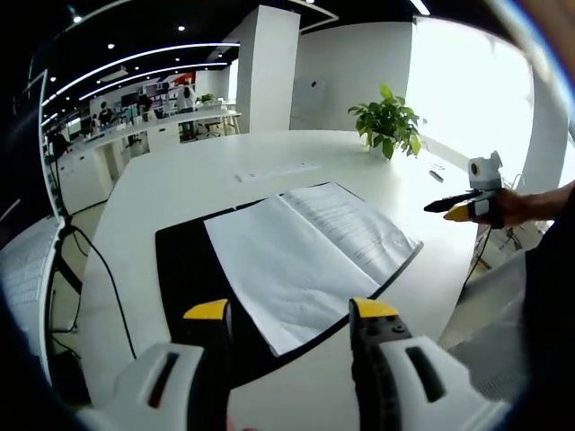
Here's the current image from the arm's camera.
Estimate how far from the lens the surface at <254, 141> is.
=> Looks like 88.5 cm.
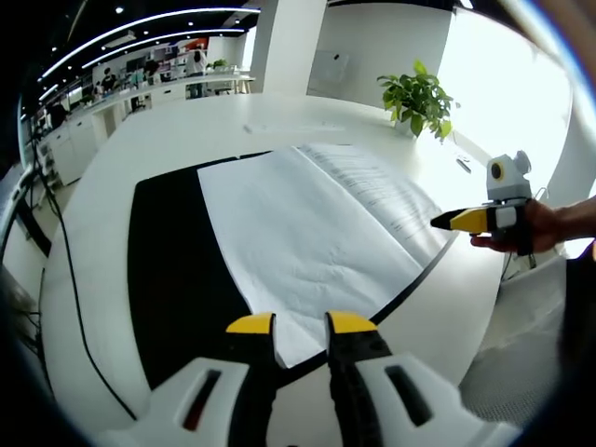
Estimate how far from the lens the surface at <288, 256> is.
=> Looks like 19.0 cm.
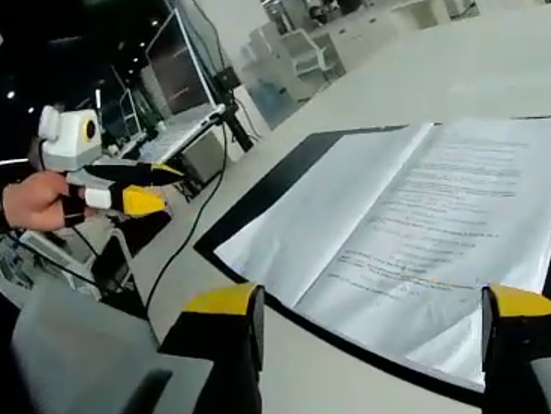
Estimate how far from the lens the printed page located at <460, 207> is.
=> Looks like 24.3 cm.
